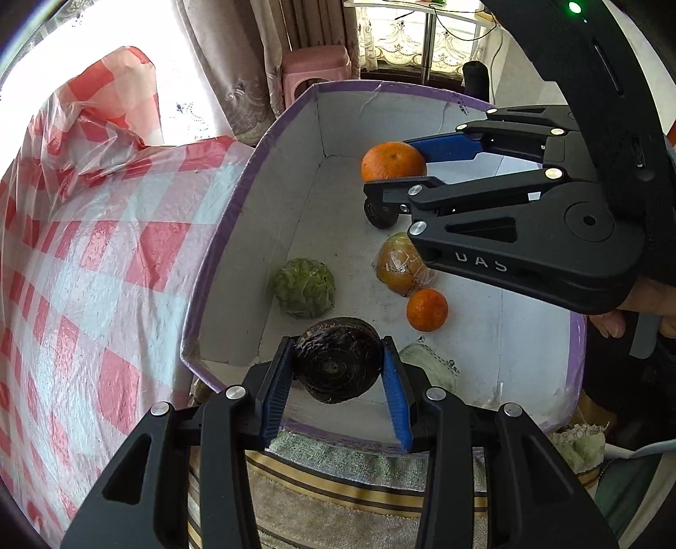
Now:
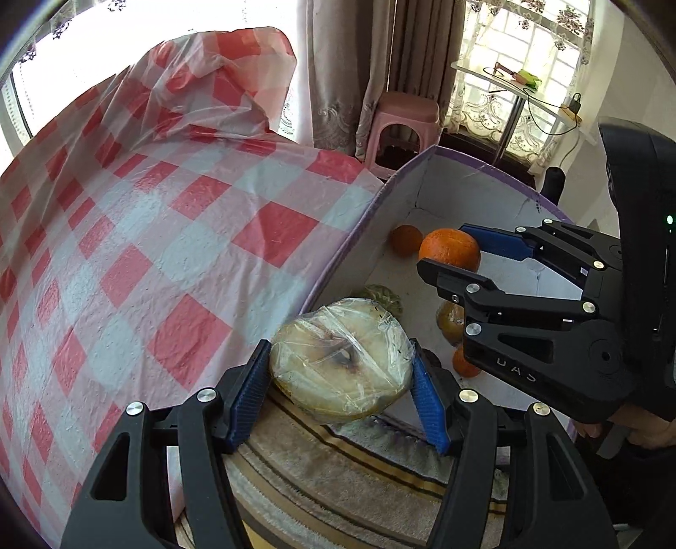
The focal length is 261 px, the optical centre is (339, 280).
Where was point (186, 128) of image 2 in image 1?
[78, 180]
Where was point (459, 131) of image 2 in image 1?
[379, 66]
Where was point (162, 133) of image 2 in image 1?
[65, 193]
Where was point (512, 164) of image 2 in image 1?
[443, 82]
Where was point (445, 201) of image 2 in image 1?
[354, 139]
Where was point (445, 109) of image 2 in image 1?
[356, 50]
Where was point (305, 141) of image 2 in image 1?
[223, 131]
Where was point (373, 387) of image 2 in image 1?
moved
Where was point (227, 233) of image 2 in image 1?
[120, 273]
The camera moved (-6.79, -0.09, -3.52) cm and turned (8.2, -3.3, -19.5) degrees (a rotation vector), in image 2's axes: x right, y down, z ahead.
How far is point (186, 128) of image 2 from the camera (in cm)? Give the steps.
Match in image 1: (78, 180)
Lens distortion: too large to triangulate
Estimated depth ≈ 28.7 cm
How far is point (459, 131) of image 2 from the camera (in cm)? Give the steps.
Match in image 1: (379, 66)
Lens distortion: too large to triangulate
Estimated depth ≈ 142.8 cm
